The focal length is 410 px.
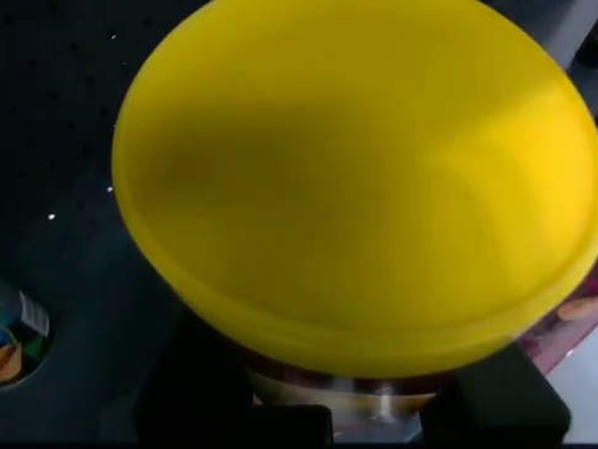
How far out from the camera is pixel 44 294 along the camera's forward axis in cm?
34.5

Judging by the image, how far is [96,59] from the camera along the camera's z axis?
30.4 centimetres

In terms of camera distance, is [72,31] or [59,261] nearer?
[72,31]

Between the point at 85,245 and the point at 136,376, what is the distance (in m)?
0.137

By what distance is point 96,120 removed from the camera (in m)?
0.331

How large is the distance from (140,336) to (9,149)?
0.567 feet

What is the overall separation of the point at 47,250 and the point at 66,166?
0.082 meters

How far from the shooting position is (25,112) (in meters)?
0.299

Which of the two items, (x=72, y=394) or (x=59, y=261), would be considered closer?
(x=72, y=394)

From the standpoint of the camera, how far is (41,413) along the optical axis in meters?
0.291

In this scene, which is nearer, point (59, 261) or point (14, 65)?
point (14, 65)

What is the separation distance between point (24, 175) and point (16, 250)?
7.2 centimetres

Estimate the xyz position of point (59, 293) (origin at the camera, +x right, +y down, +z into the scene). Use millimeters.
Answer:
(-204, 59, 346)

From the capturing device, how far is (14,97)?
28.9cm

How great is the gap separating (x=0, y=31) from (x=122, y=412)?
26.7cm

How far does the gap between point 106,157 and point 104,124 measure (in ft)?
0.104

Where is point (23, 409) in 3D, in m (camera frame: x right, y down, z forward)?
(-0.199, 0.134, 0.293)

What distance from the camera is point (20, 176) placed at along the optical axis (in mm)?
325

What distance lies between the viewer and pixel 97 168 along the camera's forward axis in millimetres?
355

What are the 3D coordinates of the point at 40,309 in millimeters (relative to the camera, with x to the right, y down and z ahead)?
(-201, 66, 316)

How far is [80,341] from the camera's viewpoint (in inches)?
12.69
